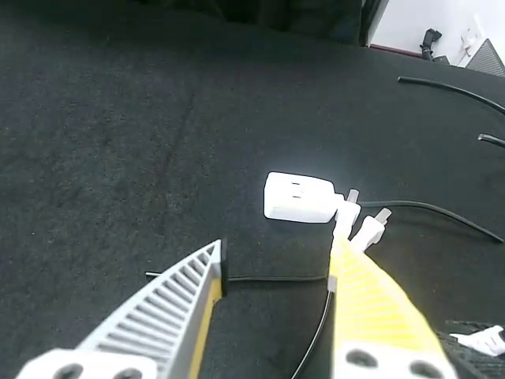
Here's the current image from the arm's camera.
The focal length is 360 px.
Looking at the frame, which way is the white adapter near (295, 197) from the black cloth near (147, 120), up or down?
down
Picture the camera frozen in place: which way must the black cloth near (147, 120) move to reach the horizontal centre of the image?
right
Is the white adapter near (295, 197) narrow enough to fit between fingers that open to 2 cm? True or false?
false
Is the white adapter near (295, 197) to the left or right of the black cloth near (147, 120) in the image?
right
